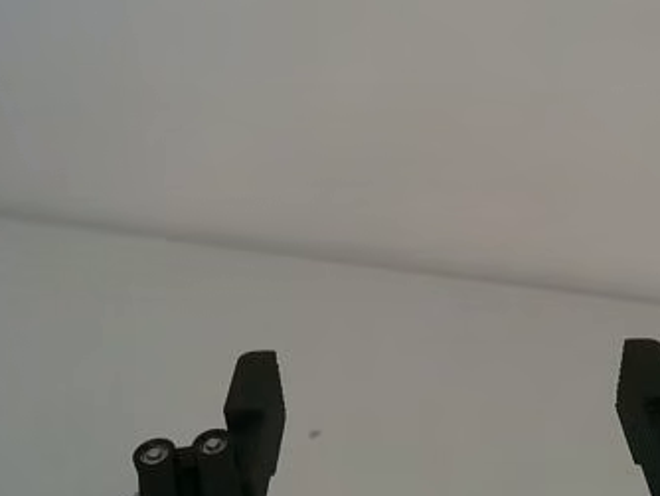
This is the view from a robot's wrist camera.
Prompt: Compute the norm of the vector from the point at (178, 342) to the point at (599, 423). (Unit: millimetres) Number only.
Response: 228

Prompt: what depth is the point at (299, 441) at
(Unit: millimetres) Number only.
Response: 371

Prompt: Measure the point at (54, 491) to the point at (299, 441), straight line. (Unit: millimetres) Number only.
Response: 108

